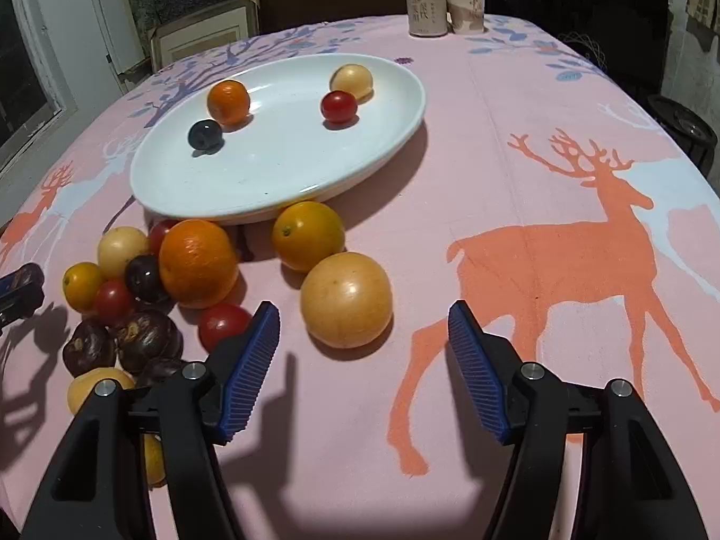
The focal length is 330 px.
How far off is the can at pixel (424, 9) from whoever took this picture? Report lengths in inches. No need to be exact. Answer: 17 inches
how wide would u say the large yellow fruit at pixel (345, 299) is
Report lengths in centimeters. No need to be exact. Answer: 4 centimeters
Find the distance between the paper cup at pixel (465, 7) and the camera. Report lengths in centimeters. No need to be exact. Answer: 42 centimeters
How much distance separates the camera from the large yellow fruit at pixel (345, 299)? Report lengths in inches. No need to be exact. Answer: 5 inches
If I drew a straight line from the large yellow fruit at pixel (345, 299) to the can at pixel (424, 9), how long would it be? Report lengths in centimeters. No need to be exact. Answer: 48 centimeters
